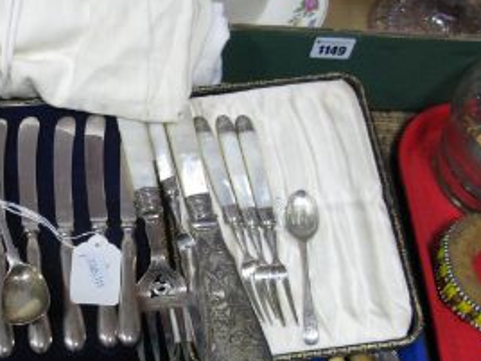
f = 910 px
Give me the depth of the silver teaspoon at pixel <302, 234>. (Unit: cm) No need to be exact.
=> 64
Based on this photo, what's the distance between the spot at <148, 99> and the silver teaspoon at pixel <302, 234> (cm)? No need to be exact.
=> 15
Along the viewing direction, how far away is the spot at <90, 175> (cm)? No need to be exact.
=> 66
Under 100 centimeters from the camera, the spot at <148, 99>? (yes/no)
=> yes
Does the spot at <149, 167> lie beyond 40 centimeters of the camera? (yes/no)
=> yes
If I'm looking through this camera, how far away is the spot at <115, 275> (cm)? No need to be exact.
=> 62
